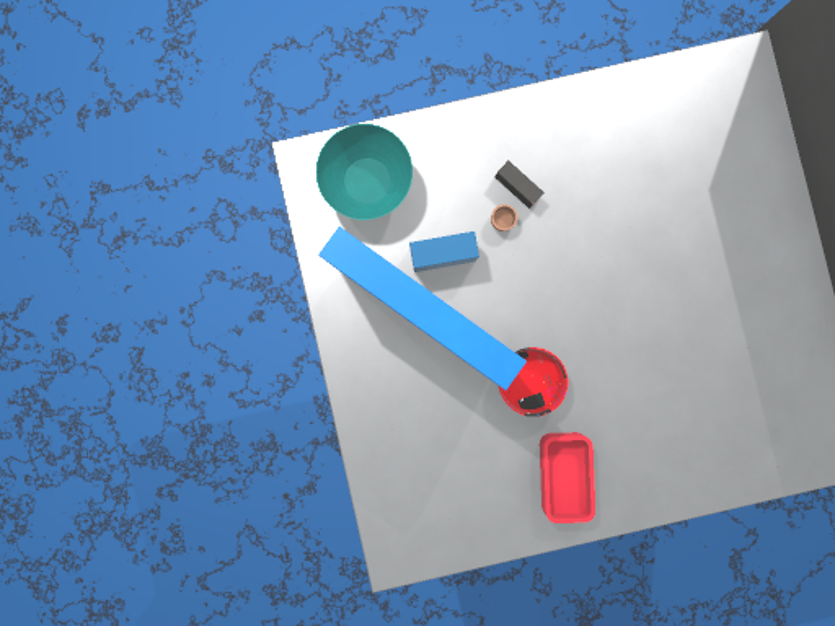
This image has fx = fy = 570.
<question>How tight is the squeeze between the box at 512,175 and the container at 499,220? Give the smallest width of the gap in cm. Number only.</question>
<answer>2.0</answer>
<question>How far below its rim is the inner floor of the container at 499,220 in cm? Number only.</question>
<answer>1.7</answer>
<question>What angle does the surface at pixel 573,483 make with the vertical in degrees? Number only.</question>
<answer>90</answer>
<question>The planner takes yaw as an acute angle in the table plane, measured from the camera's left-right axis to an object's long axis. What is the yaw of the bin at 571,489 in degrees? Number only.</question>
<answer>88</answer>
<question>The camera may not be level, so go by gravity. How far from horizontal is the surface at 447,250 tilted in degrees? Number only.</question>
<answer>0</answer>
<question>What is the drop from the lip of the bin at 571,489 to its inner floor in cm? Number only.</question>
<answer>2.1</answer>
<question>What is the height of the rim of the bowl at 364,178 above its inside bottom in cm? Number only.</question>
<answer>4.9</answer>
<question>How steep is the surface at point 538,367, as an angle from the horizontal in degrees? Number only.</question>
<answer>0</answer>
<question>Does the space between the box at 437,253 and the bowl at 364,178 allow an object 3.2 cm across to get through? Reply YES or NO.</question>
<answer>YES.</answer>
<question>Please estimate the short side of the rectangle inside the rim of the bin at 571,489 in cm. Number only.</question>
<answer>5.6</answer>
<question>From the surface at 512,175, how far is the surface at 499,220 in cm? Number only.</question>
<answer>6.5</answer>
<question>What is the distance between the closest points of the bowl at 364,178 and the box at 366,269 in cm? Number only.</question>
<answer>3.3</answer>
